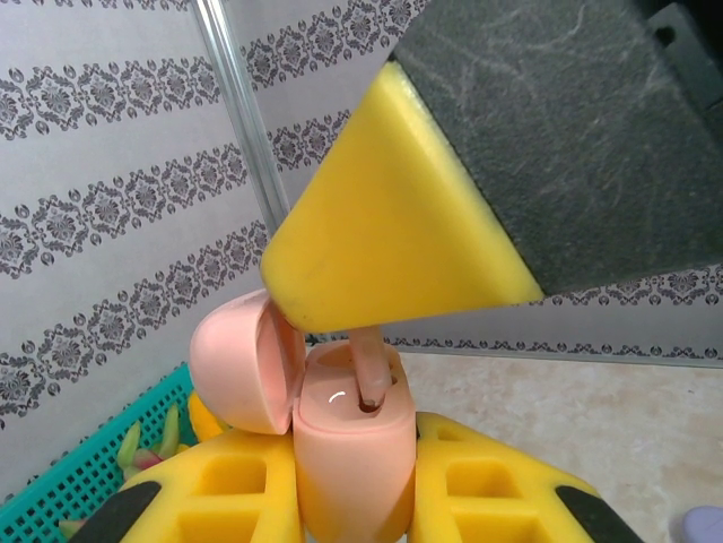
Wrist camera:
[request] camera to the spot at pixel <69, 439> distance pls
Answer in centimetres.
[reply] It's 50.5 cm away.
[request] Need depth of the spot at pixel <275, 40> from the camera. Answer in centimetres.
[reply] The spot at pixel <275, 40> sits about 67.0 cm away.
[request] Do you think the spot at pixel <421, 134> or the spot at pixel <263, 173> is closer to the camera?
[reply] It's the spot at pixel <421, 134>.
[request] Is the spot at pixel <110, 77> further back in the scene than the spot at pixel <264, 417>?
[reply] Yep
